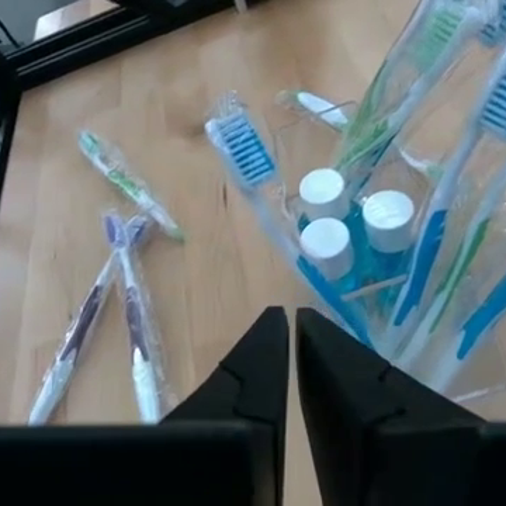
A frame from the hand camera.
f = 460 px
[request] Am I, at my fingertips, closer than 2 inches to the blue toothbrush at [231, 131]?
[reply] No
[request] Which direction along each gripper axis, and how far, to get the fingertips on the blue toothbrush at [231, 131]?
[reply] 0.7 inches left / 1.5 inches up / 2.7 inches forward
